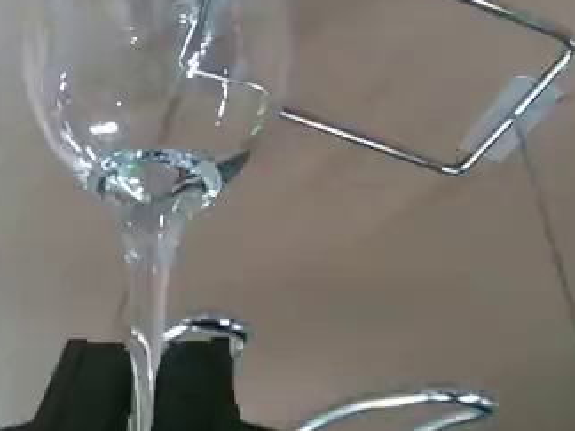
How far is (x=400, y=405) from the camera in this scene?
0.713 m

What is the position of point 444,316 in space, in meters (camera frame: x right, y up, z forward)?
(0.126, -0.082, 0.594)

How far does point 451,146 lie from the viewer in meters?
0.454

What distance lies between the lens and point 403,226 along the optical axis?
0.513 meters

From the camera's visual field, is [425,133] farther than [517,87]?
Yes

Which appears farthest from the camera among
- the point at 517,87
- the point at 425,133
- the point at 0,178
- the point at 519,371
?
the point at 519,371

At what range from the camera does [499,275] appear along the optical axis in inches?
21.72

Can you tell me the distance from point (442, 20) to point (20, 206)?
33.8cm

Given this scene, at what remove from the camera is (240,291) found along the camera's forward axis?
1.919ft

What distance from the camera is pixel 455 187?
1.578 ft

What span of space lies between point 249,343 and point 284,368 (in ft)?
0.165

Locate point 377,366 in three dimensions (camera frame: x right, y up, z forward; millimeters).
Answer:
(79, -137, 661)

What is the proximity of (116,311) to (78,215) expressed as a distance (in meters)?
0.132

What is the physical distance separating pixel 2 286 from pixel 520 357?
461 mm

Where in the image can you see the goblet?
(153,61)

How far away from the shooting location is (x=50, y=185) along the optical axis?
0.498 meters

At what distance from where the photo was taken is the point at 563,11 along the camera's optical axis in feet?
1.243

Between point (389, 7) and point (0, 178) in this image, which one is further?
point (0, 178)
